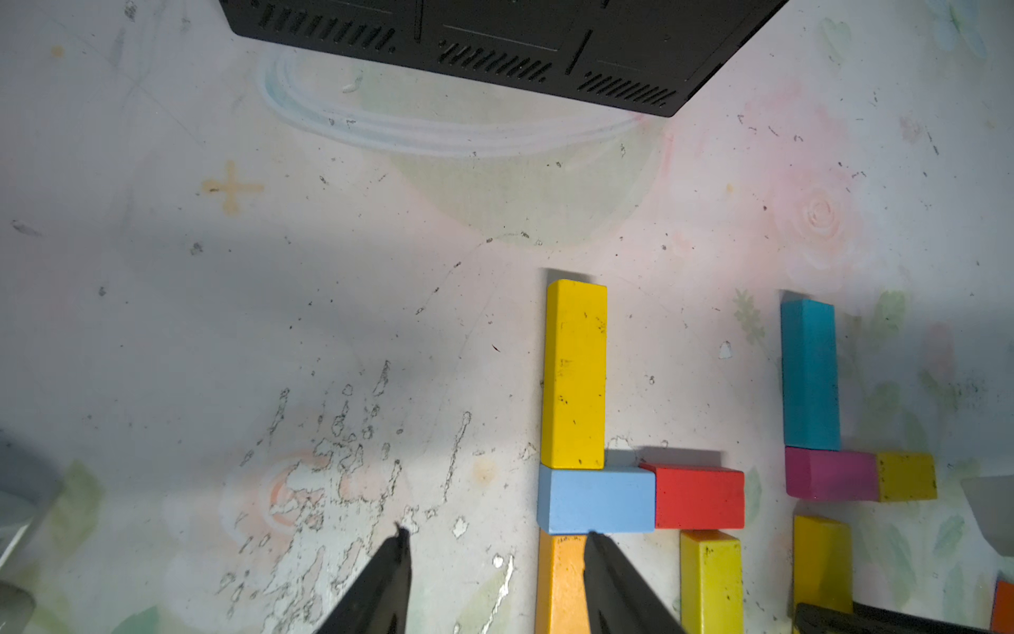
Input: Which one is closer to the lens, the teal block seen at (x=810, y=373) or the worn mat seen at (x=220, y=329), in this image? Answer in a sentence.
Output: Comparing the teal block seen at (x=810, y=373) and the worn mat seen at (x=220, y=329), the smaller distance from the camera belongs to the worn mat.
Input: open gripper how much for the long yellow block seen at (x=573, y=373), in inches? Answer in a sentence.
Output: Edge to edge, the long yellow block seen at (x=573, y=373) spans 1.3 in.
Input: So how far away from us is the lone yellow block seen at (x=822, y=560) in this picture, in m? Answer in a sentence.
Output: In camera coordinates, the lone yellow block seen at (x=822, y=560) has a depth of 0.211 m.
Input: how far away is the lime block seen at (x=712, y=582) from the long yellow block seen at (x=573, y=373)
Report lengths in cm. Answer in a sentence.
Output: The distance from the long yellow block seen at (x=573, y=373) to the lime block seen at (x=712, y=582) is 13.1 cm.
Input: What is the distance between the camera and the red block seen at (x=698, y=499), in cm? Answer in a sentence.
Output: The red block seen at (x=698, y=499) is at a depth of 19.4 cm.
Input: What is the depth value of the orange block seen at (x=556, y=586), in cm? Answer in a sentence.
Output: In camera coordinates, the orange block seen at (x=556, y=586) has a depth of 16.8 cm.
